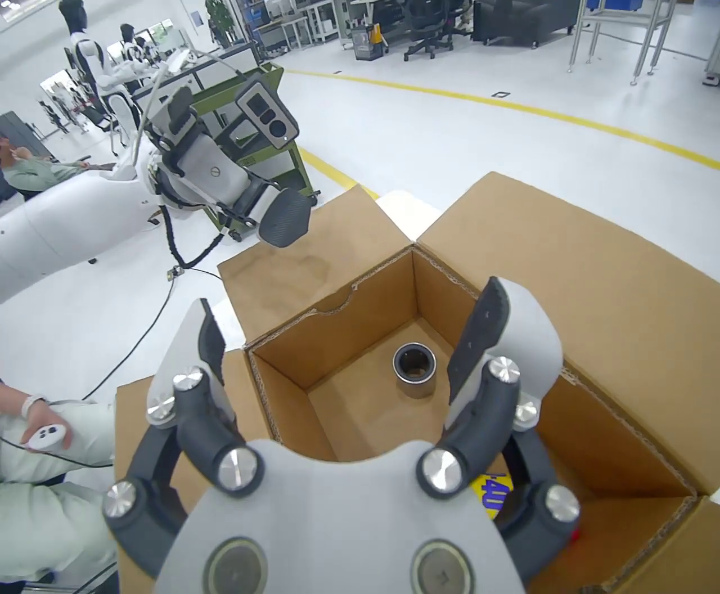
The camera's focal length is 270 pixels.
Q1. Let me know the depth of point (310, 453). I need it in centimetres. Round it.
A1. 28 cm, roughly.

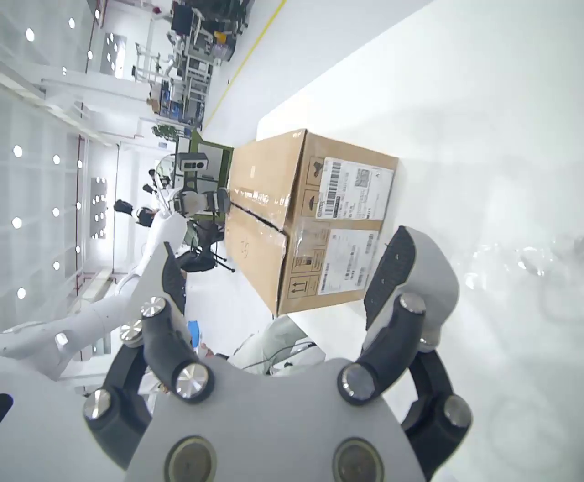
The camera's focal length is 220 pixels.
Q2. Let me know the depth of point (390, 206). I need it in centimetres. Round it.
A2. 33 cm, roughly.

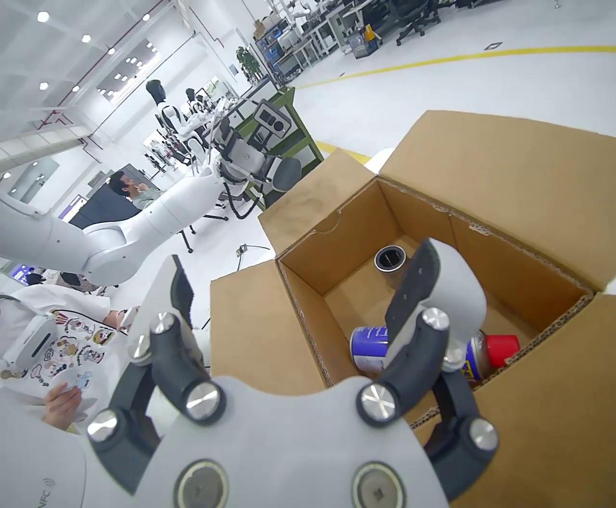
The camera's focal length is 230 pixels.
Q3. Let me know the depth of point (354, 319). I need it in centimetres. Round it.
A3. 43 cm, roughly.

